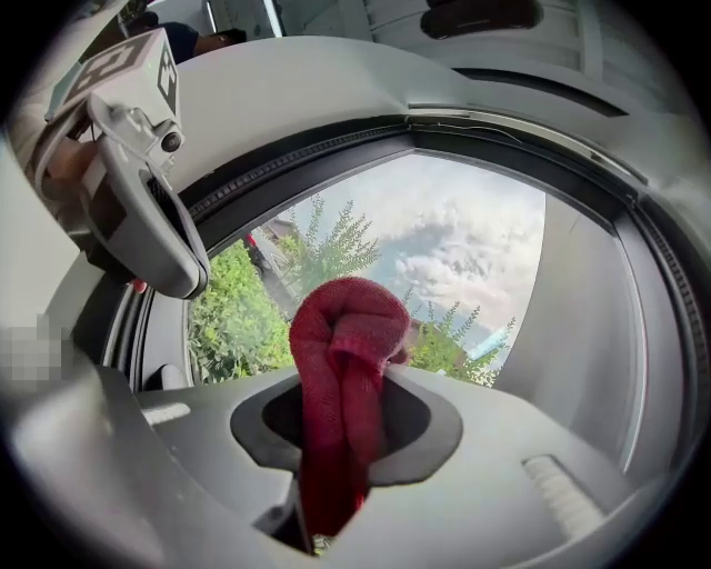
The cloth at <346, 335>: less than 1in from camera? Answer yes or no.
no

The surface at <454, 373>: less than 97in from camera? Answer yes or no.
yes

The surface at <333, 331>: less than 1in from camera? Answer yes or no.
no

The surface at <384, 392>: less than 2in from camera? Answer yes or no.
no

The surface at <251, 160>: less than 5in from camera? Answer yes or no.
no

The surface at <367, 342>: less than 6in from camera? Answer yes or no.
yes

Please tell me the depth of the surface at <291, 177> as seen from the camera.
12in

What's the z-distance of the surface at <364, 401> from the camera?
3in

